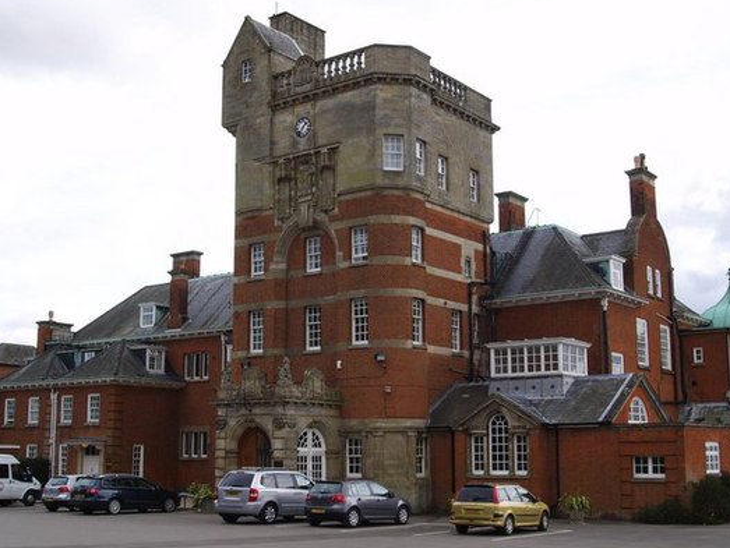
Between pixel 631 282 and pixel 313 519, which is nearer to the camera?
pixel 313 519

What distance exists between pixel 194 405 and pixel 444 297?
57.4 feet

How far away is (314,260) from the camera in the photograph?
44884 mm

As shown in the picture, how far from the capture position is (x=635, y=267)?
157ft

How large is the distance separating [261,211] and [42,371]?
775 inches

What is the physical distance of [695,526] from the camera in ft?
111

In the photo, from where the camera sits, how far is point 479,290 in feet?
153

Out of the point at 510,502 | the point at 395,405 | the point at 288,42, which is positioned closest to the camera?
the point at 510,502

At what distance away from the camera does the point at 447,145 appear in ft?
149

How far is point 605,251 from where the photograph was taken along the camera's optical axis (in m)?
49.0

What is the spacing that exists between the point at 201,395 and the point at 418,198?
18.8 m

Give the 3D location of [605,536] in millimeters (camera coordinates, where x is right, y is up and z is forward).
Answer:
(7146, -7812, 30049)

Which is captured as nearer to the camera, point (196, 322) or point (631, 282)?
point (631, 282)

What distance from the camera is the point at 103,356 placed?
5539 centimetres

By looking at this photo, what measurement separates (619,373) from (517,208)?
1281cm

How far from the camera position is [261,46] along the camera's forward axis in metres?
47.1

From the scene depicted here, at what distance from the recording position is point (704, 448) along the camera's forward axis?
37.0 metres

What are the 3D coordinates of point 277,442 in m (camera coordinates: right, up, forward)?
(-3.46, -6.65, 39.56)

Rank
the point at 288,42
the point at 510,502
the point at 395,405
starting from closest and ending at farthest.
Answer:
the point at 510,502 → the point at 395,405 → the point at 288,42

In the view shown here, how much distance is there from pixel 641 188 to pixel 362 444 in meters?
19.6

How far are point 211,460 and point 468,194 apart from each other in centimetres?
1962

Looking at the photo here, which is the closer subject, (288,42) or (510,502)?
(510,502)

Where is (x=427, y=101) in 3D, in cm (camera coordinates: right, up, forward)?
(274, 755, 4407)
